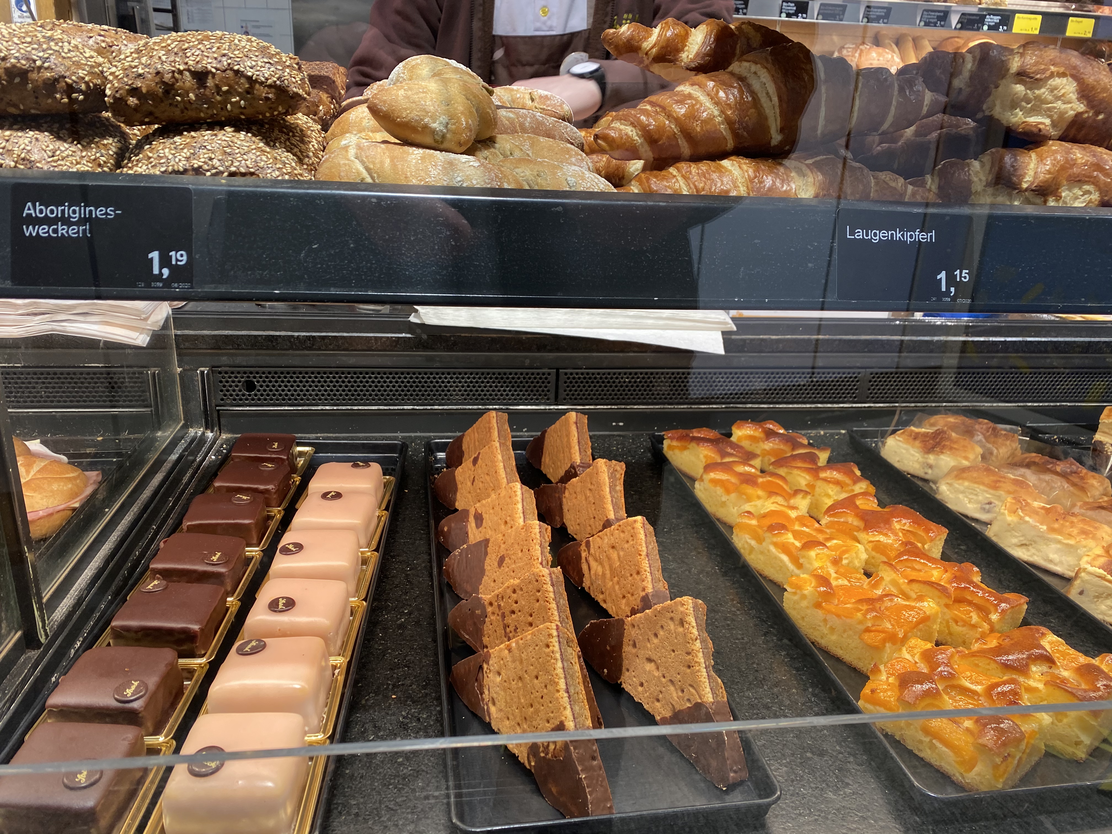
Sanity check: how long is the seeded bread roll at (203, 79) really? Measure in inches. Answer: Probably 4.0 inches.
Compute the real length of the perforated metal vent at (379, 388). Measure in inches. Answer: Roughly 12.1 inches.
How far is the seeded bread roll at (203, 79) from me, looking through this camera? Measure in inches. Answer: Maybe 20.2 inches.
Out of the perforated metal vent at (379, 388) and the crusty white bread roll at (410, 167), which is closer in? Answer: Looks like the crusty white bread roll.
